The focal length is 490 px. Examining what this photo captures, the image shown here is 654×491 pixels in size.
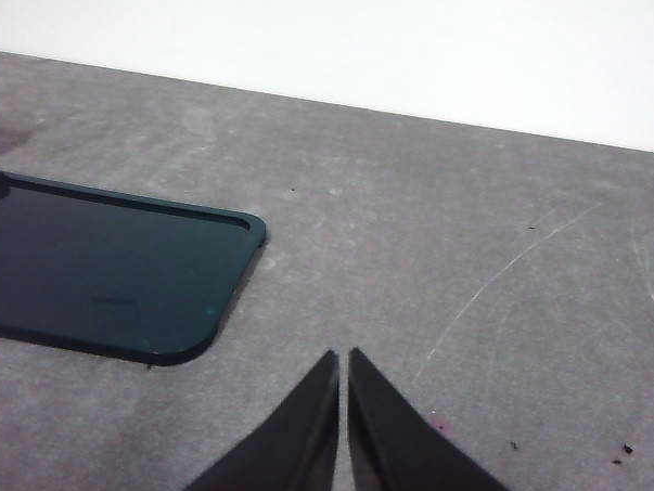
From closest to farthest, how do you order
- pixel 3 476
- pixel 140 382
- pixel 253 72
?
pixel 3 476 → pixel 140 382 → pixel 253 72

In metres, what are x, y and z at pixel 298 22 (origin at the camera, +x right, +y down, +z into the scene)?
(-0.037, -0.291, 0.643)

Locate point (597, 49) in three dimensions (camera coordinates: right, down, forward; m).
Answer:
(0.337, -0.245, 0.606)

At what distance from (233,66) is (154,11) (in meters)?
0.121

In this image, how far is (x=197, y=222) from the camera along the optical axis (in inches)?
15.21

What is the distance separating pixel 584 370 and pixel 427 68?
0.470 metres

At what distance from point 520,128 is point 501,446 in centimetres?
53.1

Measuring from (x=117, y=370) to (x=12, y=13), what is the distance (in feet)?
2.199

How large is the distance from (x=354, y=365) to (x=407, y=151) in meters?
0.490

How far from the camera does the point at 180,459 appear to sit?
222mm

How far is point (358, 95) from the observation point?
26.74 inches

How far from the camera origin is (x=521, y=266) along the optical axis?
386 mm

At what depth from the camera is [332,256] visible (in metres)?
0.372

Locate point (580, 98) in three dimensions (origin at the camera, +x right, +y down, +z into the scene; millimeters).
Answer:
(333, -194, 637)

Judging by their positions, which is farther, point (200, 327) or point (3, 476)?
point (200, 327)

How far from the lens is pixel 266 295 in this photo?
0.325m

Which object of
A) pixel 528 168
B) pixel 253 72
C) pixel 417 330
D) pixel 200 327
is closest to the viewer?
pixel 200 327

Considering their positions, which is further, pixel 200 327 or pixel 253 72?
pixel 253 72

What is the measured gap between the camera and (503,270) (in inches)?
14.86

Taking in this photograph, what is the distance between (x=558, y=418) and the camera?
26.1cm

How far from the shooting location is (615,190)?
21.20 inches

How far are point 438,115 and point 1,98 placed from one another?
539mm

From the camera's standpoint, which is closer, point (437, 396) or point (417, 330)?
point (437, 396)
